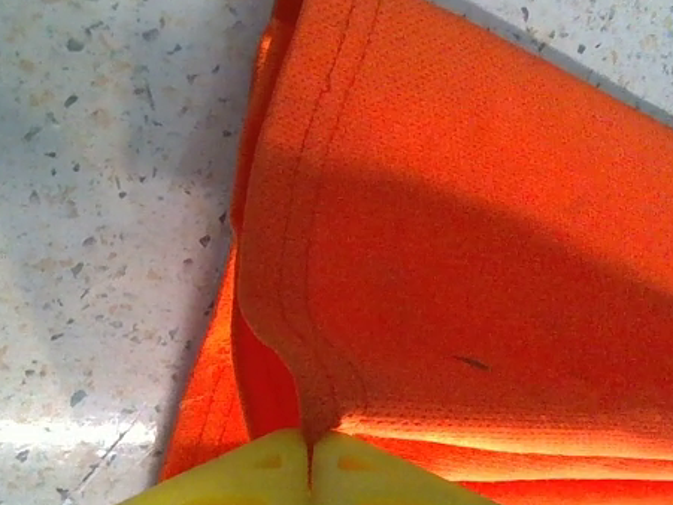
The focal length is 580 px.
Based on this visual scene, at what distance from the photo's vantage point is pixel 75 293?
13.1 centimetres

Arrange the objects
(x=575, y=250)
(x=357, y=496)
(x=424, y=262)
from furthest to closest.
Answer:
(x=575, y=250), (x=424, y=262), (x=357, y=496)

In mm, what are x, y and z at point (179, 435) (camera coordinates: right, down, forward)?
(-41, 48, 150)

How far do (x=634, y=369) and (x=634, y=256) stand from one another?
4.5 centimetres

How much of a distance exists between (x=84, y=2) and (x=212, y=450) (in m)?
0.114

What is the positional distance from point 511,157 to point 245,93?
8.2 cm

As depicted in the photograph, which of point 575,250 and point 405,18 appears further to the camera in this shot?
point 575,250

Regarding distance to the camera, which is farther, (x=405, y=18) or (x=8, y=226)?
(x=405, y=18)

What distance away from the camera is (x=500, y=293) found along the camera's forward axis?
0.610ft

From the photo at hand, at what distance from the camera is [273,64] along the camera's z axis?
0.132 meters

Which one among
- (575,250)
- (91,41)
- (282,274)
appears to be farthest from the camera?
(575,250)

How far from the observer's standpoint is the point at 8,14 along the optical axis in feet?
0.361

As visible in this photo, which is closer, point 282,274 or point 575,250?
point 282,274

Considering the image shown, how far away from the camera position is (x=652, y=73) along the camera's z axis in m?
0.199

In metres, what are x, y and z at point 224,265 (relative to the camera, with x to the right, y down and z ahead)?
(-0.028, 0.003, 0.146)

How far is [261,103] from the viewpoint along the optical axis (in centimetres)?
13.4

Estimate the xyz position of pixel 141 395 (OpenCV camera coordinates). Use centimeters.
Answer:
(-5.0, 3.6, 14.5)

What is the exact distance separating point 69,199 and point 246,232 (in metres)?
0.040

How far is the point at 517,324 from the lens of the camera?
0.191m

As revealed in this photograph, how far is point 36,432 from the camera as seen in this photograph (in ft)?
0.444

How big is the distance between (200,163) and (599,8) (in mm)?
131

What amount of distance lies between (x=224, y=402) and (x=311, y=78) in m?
0.085

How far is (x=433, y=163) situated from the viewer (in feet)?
0.527
